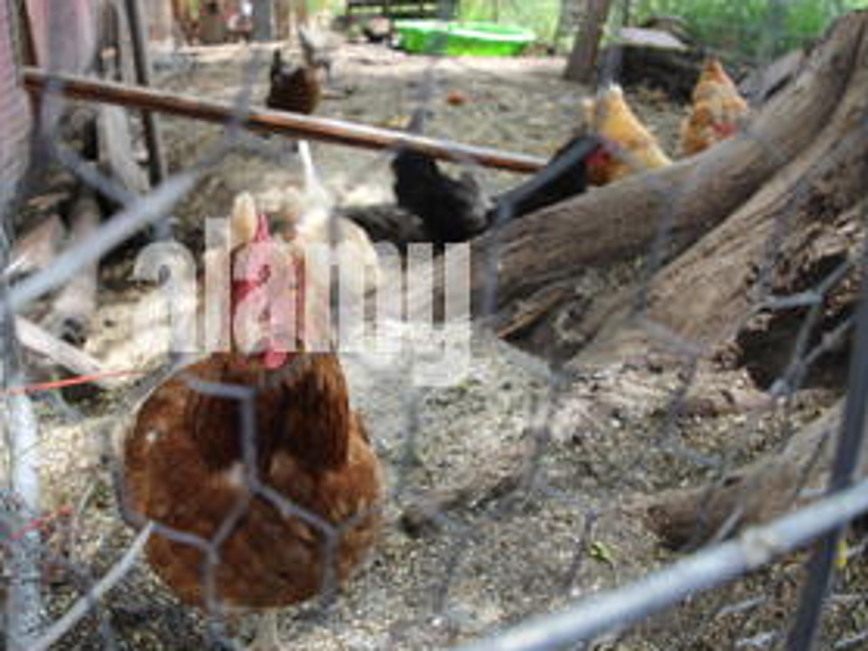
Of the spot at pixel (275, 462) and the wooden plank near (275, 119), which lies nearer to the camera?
the spot at pixel (275, 462)
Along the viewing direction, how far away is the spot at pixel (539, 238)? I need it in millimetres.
about 3584 mm
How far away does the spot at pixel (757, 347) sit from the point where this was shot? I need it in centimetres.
about 303.9 cm
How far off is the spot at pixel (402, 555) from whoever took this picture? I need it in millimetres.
about 2731 mm
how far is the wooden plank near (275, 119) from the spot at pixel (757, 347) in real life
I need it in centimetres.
about 178.8 cm
